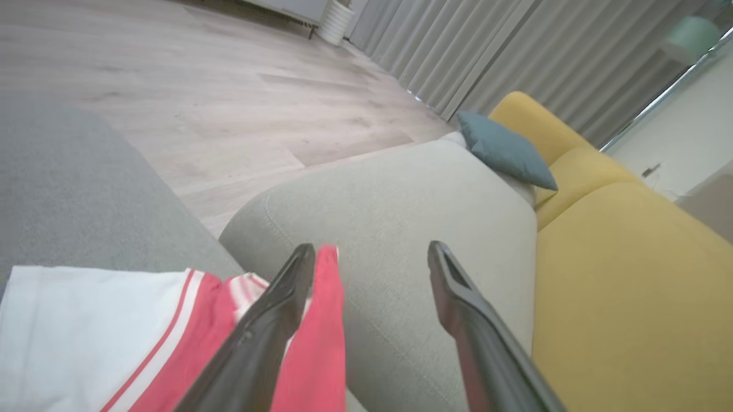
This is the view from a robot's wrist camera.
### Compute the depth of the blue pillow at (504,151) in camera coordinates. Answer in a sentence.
The estimated depth of the blue pillow at (504,151) from the camera is 128.4 cm.

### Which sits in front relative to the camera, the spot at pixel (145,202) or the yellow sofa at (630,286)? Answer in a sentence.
Between the spot at pixel (145,202) and the yellow sofa at (630,286), the one closer to the camera is the spot at pixel (145,202).

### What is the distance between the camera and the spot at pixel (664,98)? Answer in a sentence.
The z-distance from the camera to the spot at pixel (664,98) is 221.3 cm.

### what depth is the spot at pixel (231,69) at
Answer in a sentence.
Looking through the camera, the spot at pixel (231,69) is about 141.3 cm away.

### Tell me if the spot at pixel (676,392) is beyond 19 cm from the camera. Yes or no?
Yes.

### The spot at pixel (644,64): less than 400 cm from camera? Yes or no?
Yes.

